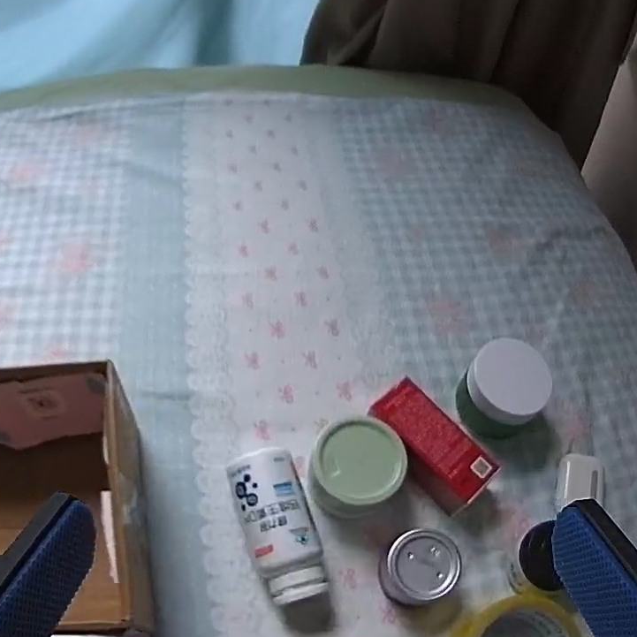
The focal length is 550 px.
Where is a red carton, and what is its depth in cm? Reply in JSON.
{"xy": [437, 444], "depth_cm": 38.9}
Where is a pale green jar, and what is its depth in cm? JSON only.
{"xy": [360, 466], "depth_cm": 37.4}
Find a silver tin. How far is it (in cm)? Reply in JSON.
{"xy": [421, 566], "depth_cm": 34.2}
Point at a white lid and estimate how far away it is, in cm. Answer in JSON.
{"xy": [505, 390], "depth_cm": 40.3}
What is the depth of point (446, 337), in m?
0.483
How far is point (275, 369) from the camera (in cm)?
44.7
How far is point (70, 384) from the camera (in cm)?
33.5
